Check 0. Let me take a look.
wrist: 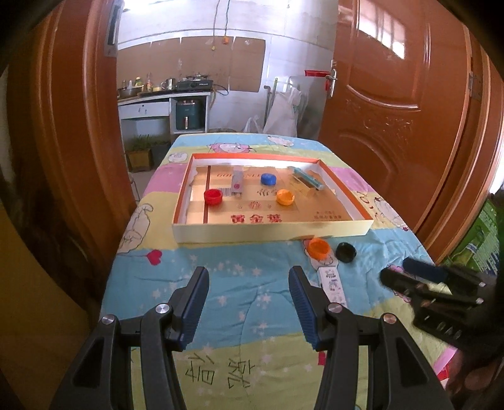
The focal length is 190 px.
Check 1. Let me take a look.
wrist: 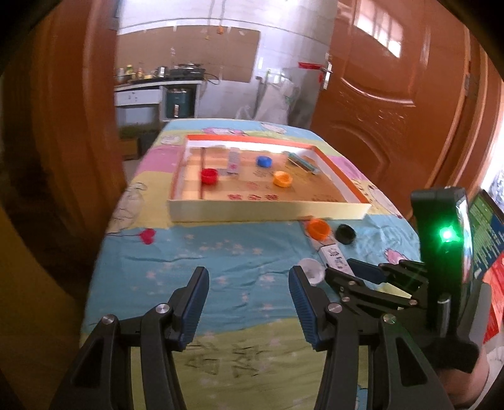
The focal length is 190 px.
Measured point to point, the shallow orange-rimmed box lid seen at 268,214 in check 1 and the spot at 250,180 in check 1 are 93 mm apart.
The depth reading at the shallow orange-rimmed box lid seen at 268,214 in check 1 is 243 mm.
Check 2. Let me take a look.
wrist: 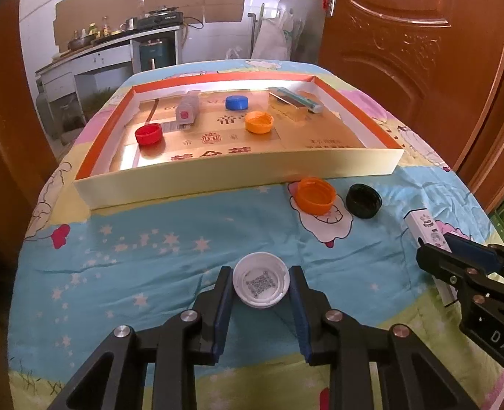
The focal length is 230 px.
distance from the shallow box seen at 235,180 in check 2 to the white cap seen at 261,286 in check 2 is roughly 86 mm
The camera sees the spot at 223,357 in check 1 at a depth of 124 mm.
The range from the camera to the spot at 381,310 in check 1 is 103 mm.
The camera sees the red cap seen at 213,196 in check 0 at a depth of 308 mm.
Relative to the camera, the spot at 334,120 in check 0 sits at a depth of 915 mm.
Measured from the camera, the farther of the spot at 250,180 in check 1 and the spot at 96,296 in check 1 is the spot at 250,180 in check 1.
